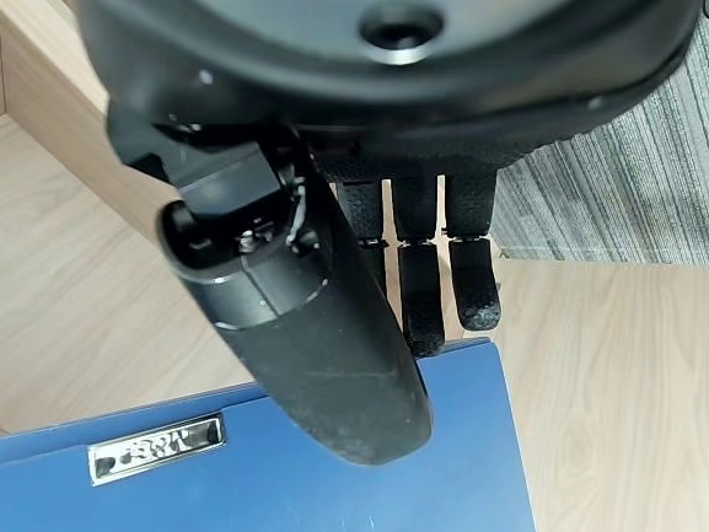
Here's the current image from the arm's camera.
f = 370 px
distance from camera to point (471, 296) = 6 inches
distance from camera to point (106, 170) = 19 inches
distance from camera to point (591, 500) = 17 inches
